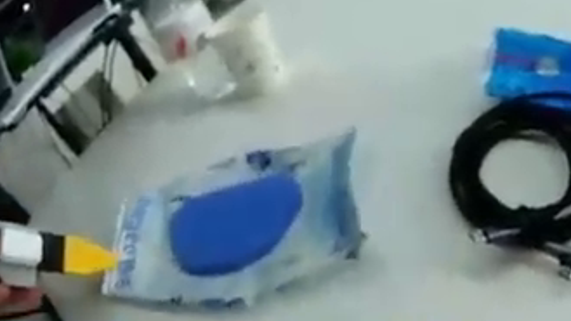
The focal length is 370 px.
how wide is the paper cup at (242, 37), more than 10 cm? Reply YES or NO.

NO

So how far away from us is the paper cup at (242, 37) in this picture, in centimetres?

around 33.2 cm

